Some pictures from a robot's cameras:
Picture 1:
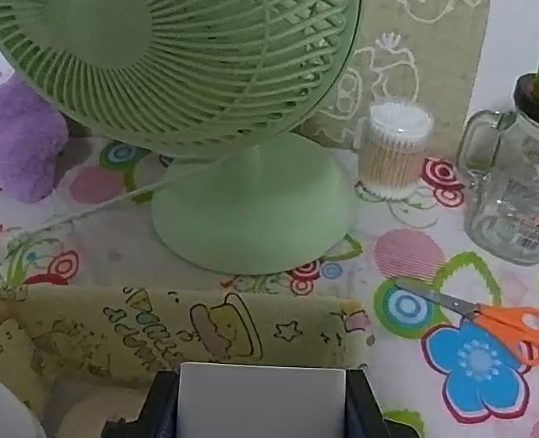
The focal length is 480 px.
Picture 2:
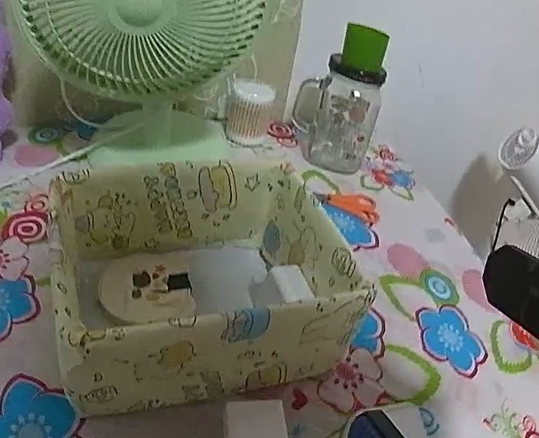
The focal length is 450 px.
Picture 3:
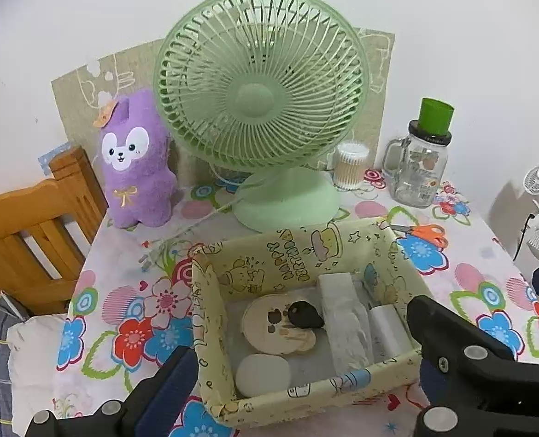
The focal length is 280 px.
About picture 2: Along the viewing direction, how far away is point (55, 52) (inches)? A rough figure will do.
From the lens, point (55, 52) is about 14 in away.
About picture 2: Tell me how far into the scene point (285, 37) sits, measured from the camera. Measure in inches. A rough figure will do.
From where the picture was taken, point (285, 37) is about 24 in away.
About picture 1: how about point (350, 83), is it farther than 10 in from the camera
yep
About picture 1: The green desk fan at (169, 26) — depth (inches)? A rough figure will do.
The green desk fan at (169, 26) lies at roughly 8 in from the camera.
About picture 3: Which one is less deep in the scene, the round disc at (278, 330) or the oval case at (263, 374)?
Of the round disc at (278, 330) and the oval case at (263, 374), the camera is closer to the oval case.
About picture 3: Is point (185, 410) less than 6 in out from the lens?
nope
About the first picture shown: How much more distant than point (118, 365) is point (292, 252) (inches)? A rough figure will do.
Subtracting the depth of point (118, 365) from that of point (292, 252) gives 4 in.
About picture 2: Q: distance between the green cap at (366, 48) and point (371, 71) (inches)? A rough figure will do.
Measured in 3D, the distance from the green cap at (366, 48) to point (371, 71) is 1 in.
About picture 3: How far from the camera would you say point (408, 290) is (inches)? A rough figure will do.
Along the camera's viewing axis, point (408, 290) is 9 in out.
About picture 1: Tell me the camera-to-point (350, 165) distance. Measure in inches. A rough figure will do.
Point (350, 165) is at a depth of 18 in.
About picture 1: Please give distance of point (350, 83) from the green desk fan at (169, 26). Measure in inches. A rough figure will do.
As the crow flies, point (350, 83) to the green desk fan at (169, 26) is 11 in.
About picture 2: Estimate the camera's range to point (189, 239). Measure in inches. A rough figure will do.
Point (189, 239) lies at roughly 15 in from the camera.
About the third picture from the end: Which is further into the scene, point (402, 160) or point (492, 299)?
Of point (402, 160) and point (492, 299), the one sitting further away is point (402, 160).
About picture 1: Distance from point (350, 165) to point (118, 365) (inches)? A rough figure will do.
The real-world distance between point (118, 365) and point (350, 165) is approximately 12 in.
